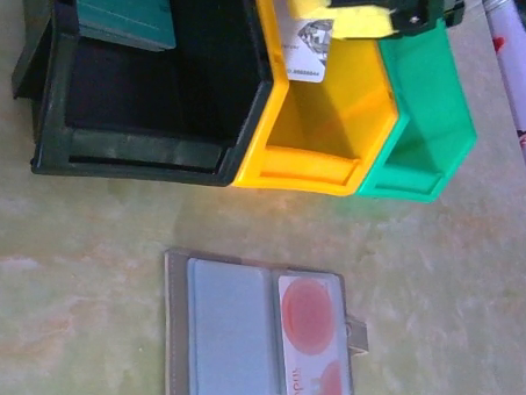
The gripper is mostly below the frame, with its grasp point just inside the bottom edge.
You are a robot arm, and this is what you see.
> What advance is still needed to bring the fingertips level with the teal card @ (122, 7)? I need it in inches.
Estimated 10 inches.
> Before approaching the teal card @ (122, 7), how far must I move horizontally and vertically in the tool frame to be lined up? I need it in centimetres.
To center the teal card @ (122, 7) on the tool axis, the gripper moves 5 centimetres to the left and 7 centimetres up.
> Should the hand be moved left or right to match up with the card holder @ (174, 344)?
Confirmed: left.
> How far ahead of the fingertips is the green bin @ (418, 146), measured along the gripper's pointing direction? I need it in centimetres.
33 centimetres along the approach axis.
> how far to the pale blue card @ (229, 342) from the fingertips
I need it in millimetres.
About 183 millimetres straight-line.
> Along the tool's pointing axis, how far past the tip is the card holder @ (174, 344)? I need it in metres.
That'd be 0.13 metres.
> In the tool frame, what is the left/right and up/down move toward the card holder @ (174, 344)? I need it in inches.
The sideways and vertical offset from the gripper's axis to the card holder @ (174, 344) is 1 inch to the left and 4 inches down.
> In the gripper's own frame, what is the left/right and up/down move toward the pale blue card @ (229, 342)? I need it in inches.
It's 1 inch to the right and 4 inches down in the gripper's frame.
